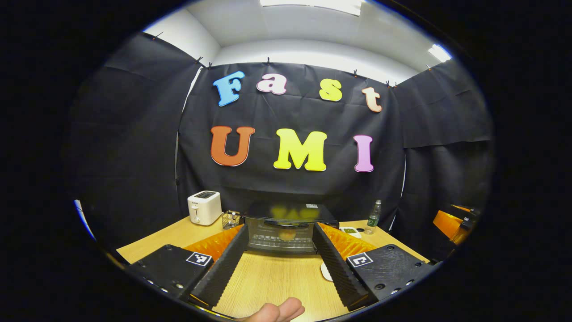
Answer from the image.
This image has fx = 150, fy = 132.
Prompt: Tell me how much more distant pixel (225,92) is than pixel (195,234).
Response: 39.2 cm

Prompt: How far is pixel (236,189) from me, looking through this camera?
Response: 79.6 cm

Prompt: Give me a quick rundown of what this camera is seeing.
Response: A fisheye view over a light wooden table, with black gripper jaws with orange parts and square markers in the foreground and a person's fingers at the bottom edge. On the table there's a white toaster, a dark keyboard-like device and a clear bottle. Black curtains hang behind it, with big colorful letters spelling "Fast UMI".

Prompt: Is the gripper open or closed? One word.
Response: Open

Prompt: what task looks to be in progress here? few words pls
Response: Unclear, maybe a gripper demo or setup

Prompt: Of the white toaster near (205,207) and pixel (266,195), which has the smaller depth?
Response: The white toaster near (205,207)

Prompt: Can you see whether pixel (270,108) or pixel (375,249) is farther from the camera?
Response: Pixel (270,108)

